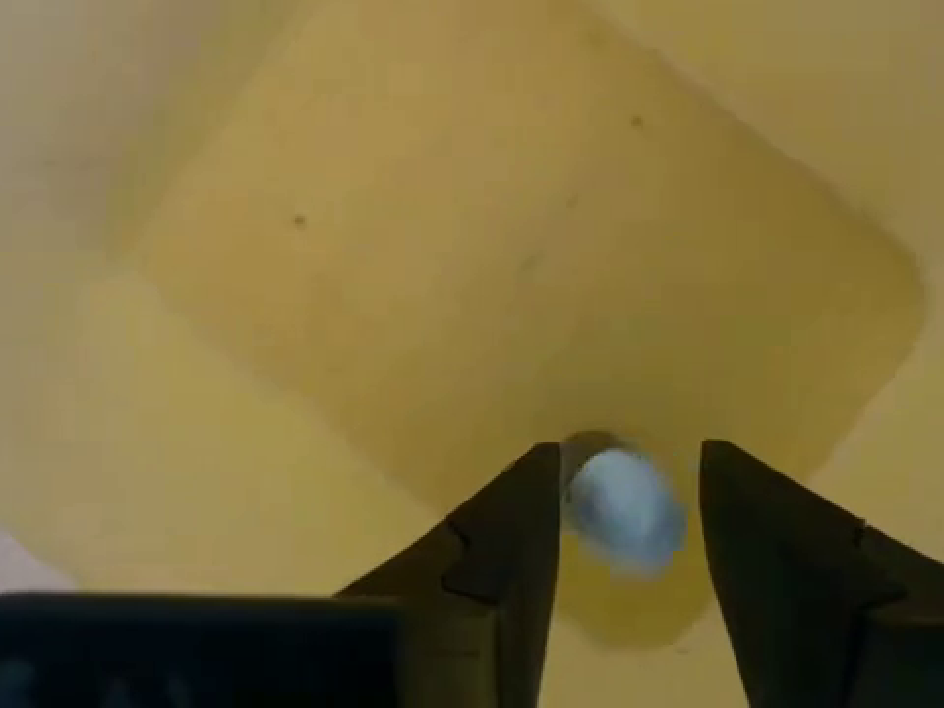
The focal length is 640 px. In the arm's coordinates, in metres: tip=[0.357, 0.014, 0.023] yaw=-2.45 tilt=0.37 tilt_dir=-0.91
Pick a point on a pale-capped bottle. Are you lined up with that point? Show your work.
Pale-capped bottle: at (624, 504)
Where the gripper would land: (605, 462)
Offset right in the image ≈ 0.004 m
Offset up in the image ≈ -0.008 m
Image right, in the arm's axes = (cos(yaw), sin(yaw)) = (cos(-2.45), sin(-2.45)) = (-0.770, -0.638)
Image up, in the arm's axes = (-sin(yaw), cos(yaw)) = (0.638, -0.770)
Move = offset right * image right + offset up * image up = 0.004 * (-0.770, -0.638) + (-0.008) * (0.638, -0.770) = (-0.008, 0.004) m
New position = tip + move = (0.357, 0.014) + (-0.008, 0.004) = (0.349, 0.018) m
Distance to move = sqrt((-0.008)^2 + 0.004^2) = 0.009 m
Lined up (within 0.02 m)? 0.009 < 0.02, so yes
